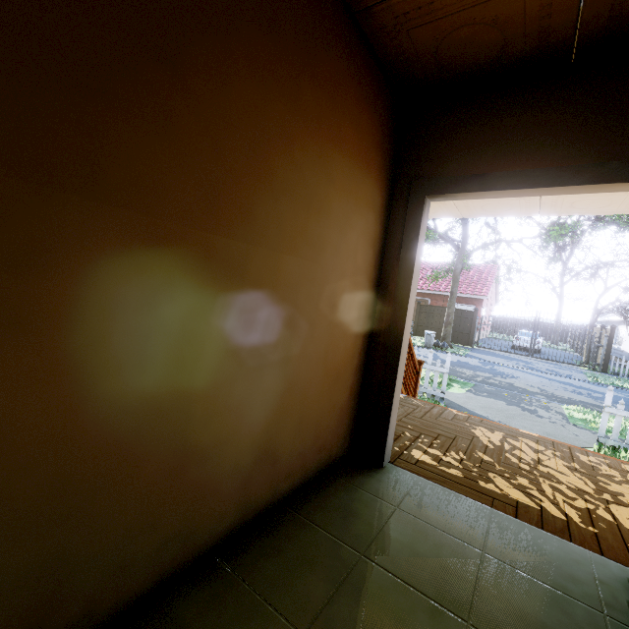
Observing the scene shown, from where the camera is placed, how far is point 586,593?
1.56 meters

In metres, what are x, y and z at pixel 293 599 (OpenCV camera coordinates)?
(-0.09, 1.20, 1.32)

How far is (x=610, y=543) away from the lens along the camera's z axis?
194cm

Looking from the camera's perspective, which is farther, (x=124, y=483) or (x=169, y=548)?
(x=169, y=548)

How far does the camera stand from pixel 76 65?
0.80m

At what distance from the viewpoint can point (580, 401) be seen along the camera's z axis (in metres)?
10.2

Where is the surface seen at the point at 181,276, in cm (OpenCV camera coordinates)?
(-47, -13, 112)

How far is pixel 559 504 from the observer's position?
7.54 ft

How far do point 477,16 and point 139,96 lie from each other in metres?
1.76

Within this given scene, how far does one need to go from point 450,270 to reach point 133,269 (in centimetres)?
2468

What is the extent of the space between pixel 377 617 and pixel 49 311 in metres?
1.65

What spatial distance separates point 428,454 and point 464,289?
86.5 ft

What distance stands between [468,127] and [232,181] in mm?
1861

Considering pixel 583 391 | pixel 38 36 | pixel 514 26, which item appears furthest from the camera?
pixel 583 391

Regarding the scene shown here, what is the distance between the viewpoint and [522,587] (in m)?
1.54

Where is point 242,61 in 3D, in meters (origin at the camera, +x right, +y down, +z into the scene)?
(-0.27, -0.96, 1.19)

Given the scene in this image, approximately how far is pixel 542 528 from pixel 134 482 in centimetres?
240

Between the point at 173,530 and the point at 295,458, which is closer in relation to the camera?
the point at 173,530

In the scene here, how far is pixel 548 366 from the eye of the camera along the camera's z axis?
56.3ft

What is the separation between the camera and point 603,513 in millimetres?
2262

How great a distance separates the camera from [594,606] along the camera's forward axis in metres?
1.48

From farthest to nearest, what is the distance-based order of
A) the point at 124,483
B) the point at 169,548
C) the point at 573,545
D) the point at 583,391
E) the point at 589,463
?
the point at 583,391
the point at 589,463
the point at 573,545
the point at 169,548
the point at 124,483
